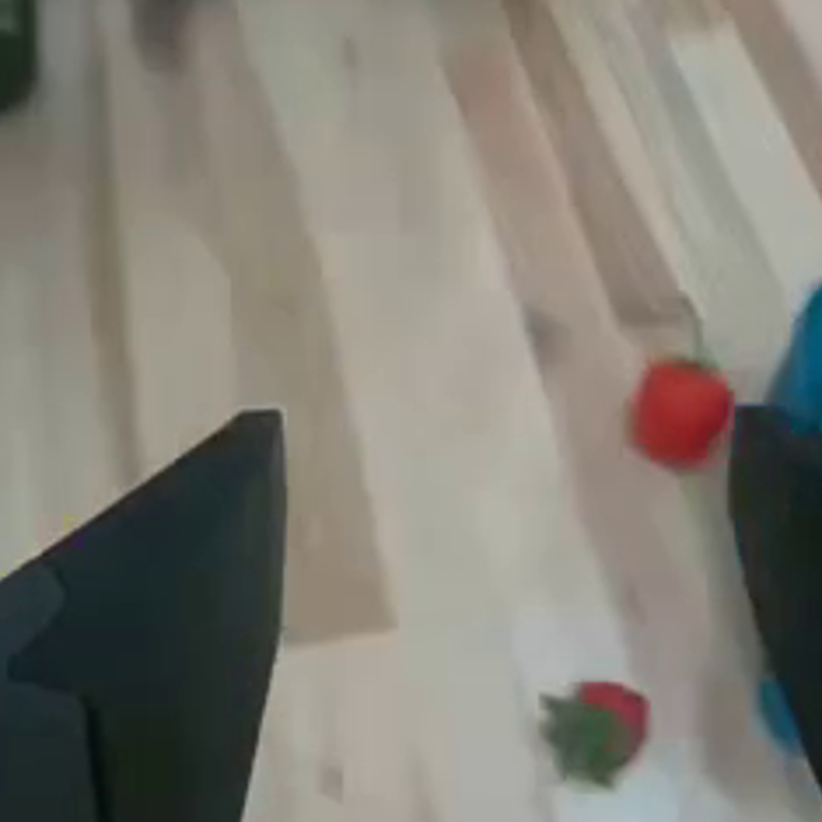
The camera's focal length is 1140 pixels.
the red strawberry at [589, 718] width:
3.8 cm
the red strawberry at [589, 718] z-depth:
40.8 cm
